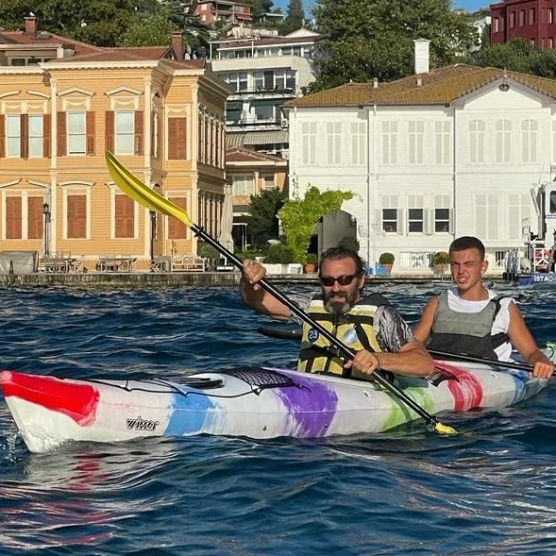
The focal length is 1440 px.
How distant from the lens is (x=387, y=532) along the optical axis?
8.24 m

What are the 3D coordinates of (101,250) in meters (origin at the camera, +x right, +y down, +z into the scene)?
(-6.66, -1.03, 54.57)

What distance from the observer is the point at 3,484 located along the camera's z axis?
9.57 m

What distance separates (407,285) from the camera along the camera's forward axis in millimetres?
45607

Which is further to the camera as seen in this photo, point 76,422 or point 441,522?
point 76,422

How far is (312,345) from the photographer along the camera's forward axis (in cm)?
1168

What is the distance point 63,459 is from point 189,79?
4795cm

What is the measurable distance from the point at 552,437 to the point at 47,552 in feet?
17.7

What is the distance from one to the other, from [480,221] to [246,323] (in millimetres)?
30403

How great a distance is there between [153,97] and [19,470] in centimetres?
4578

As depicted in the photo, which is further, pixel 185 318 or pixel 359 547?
pixel 185 318

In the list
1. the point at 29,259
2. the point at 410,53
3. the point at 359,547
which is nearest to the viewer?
the point at 359,547

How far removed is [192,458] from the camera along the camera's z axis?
400 inches

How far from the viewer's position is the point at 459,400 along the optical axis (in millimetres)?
12683

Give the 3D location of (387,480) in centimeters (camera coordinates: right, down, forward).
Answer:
(74, 137, 971)

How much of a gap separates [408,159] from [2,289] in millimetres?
19006

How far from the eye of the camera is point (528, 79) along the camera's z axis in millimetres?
57569

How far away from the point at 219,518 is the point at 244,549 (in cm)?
80

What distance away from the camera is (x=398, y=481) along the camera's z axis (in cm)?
970

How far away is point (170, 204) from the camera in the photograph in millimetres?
13168

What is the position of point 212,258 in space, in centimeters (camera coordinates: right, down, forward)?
(-242, -74, 5376)

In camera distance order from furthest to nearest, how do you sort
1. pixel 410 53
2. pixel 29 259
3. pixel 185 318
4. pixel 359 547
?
1. pixel 410 53
2. pixel 29 259
3. pixel 185 318
4. pixel 359 547

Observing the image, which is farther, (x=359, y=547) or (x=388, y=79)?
(x=388, y=79)
